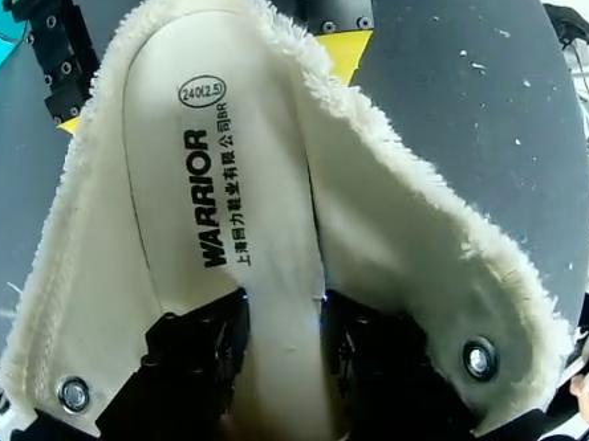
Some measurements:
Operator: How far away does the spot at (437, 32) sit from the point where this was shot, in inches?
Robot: 4.0 in
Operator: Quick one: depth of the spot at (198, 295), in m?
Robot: 0.107 m
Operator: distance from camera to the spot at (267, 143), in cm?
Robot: 9.3 cm
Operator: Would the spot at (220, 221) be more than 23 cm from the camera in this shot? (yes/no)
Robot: no
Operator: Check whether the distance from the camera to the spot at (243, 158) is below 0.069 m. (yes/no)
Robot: no
